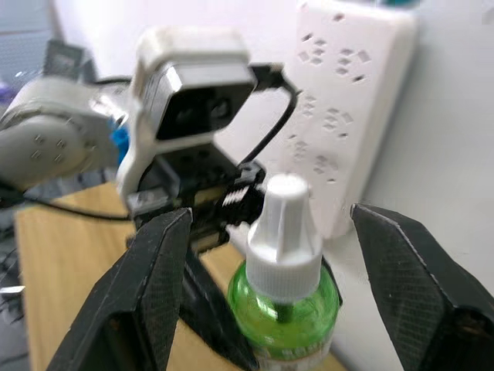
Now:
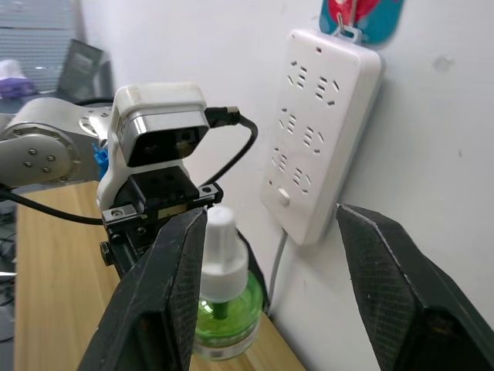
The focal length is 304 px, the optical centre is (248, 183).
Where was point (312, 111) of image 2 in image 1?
[334, 90]
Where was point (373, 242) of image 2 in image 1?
on the gripper
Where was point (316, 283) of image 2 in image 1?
[345, 275]
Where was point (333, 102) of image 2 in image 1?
[361, 76]
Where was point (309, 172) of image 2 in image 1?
[333, 159]
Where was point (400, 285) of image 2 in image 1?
on the gripper
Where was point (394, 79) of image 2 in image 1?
[432, 43]
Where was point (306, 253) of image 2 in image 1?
[331, 244]
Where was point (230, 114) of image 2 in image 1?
moved
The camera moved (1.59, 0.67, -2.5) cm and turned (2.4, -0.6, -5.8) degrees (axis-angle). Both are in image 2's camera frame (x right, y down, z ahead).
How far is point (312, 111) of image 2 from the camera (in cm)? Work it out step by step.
Same point in image 1: (334, 90)
Lens distortion: small
Without the rotation = (334, 90) rotated by (-2.4, 0.6, 5.8) degrees = (345, 113)
Parallax in x = 345 - 312 = 33 px
Pixels from centre = 345 - 248 = 97 px
Depth = (focal length × move right - pixels from centre × move ahead) / parallax = (304 × 1.59 - 97 × (-2.5)) / 33 = (483.36 - (-242.5)) / 33 = 725.86 / 33 = 22.0 cm
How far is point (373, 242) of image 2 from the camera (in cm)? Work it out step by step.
Same point in image 1: it moves with the camera, so can't triangulate
Depth by eye ≈ 7.5 cm
